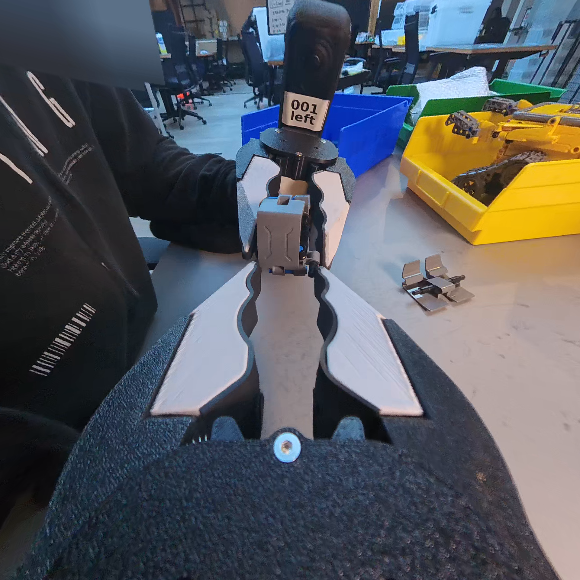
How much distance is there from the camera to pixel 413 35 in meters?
2.498

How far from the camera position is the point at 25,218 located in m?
0.132

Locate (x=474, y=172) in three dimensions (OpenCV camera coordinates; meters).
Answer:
(0.255, -0.163, 0.336)

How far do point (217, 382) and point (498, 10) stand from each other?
678.2cm

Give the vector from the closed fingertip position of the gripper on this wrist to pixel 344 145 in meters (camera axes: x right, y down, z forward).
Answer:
(0.084, -0.207, 0.220)

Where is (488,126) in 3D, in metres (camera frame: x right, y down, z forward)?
(0.261, -0.215, 0.320)

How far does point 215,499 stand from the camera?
44 millimetres

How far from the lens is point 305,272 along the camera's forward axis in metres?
0.148

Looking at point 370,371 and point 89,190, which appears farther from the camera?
point 89,190

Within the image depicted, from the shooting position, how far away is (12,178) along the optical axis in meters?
0.123

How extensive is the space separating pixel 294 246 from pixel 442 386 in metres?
0.092

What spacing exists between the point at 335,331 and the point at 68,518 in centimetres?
7.7

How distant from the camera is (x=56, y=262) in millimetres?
149

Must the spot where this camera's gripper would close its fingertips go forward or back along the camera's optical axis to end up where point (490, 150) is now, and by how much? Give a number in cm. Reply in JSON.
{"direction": "forward", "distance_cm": 25.3}

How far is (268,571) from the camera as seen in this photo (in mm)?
37

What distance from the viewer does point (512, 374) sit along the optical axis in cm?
19.3

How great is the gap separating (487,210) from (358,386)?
0.988 ft

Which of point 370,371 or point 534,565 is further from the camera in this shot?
point 370,371

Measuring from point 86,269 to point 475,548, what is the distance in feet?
0.741

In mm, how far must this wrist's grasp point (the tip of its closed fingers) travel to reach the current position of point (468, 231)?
283

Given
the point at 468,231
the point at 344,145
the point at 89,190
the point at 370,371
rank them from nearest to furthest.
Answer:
the point at 370,371, the point at 89,190, the point at 468,231, the point at 344,145

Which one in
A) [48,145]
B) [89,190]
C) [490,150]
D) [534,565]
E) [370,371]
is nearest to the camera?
[534,565]

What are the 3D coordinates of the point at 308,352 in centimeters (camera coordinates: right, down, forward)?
(1.6, 5.6, 21.5)

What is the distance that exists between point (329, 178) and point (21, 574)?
0.224 m

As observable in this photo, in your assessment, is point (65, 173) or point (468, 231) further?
point (468, 231)

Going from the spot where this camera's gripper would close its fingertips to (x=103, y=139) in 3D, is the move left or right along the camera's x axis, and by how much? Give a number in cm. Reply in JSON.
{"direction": "left", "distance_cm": 21.1}

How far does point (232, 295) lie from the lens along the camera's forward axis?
0.105 m
